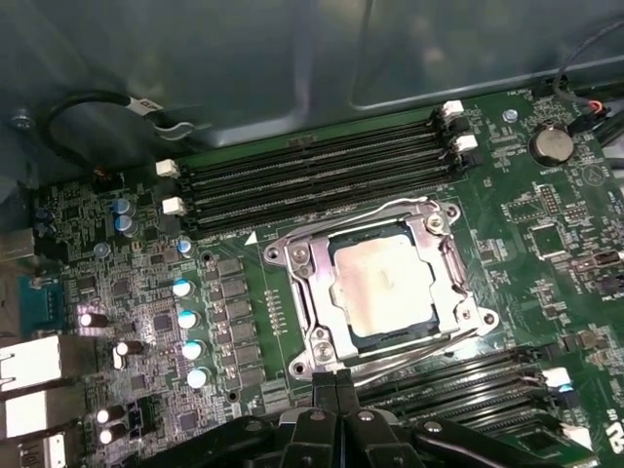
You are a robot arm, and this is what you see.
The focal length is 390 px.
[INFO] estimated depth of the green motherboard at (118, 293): 18.4 centimetres
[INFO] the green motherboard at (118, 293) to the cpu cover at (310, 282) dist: 9.2 centimetres
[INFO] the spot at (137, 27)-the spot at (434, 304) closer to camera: the spot at (137, 27)
